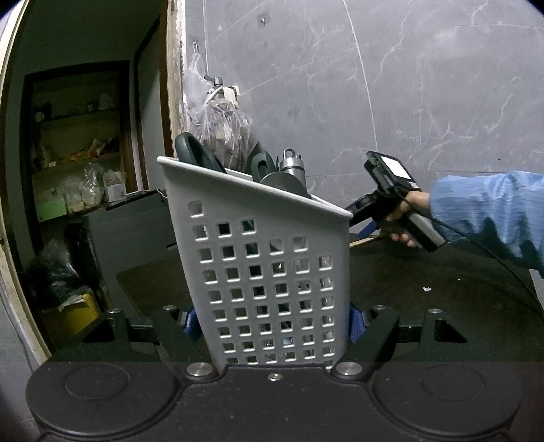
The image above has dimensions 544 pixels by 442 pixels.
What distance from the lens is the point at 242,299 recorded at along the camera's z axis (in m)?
0.112

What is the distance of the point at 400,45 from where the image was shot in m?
0.372

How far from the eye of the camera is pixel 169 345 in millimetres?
70

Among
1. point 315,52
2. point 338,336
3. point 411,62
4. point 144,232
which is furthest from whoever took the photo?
point 144,232

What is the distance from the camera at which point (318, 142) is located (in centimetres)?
60.0

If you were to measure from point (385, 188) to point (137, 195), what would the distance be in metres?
1.135

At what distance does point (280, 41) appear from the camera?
57.5cm

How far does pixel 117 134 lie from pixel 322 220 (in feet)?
7.054

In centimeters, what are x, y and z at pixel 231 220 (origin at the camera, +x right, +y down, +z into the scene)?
(-1.7, -0.6, 10.3)

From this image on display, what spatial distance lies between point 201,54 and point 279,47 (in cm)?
41.2

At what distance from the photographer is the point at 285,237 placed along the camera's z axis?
10.6cm

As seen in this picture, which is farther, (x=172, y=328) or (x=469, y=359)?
(x=172, y=328)

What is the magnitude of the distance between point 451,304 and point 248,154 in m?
0.595

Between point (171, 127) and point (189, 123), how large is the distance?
0.838ft

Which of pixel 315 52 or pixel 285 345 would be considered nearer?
pixel 285 345

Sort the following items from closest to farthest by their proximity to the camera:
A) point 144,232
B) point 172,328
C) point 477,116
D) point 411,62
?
point 172,328 → point 477,116 → point 411,62 → point 144,232

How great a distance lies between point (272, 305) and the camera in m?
0.114

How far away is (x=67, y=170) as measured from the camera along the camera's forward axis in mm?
1412

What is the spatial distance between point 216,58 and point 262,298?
0.994 metres

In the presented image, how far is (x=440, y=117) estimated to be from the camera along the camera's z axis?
376 mm

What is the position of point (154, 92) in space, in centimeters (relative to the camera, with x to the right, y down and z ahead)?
(-75.3, -89.4, 129.4)

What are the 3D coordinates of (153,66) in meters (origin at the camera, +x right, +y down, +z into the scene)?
(-0.785, -1.097, 1.253)

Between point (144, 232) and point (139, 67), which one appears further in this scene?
point (139, 67)
